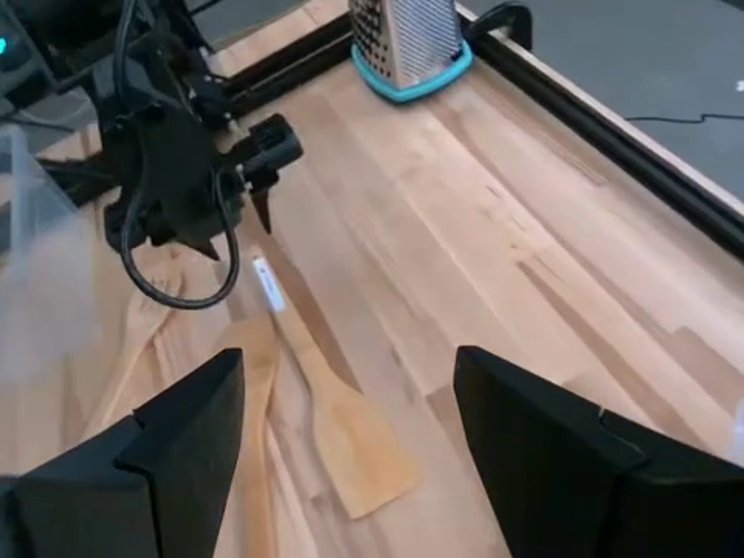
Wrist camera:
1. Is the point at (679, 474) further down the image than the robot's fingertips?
Yes
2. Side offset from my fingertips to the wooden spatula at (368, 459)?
Right 36 mm
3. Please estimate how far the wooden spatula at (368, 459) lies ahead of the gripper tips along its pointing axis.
238 mm
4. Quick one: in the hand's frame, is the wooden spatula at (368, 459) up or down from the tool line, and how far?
Down 227 mm
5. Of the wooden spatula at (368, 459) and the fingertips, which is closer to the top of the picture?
The fingertips
